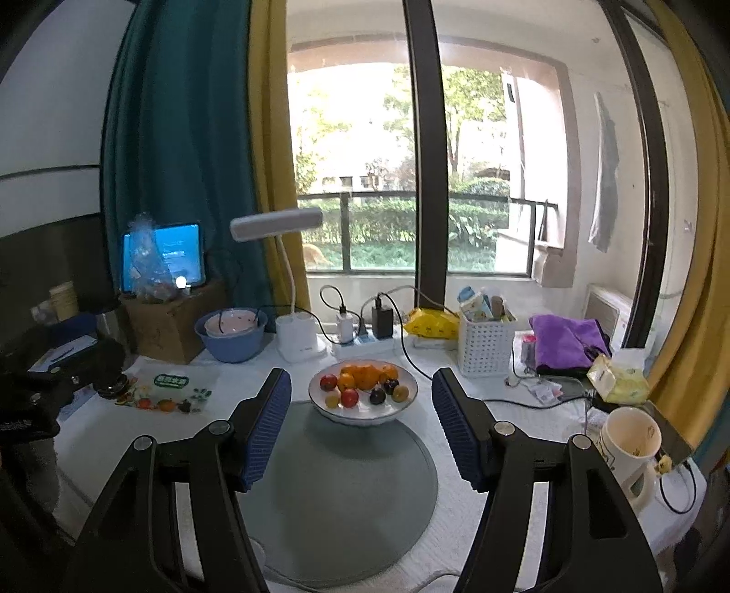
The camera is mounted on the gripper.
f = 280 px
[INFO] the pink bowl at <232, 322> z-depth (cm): 60.5
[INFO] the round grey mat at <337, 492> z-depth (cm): 27.6
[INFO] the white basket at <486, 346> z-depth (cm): 46.8
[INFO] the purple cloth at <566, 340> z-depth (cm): 47.0
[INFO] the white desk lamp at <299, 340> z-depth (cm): 60.7
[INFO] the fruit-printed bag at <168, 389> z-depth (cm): 43.6
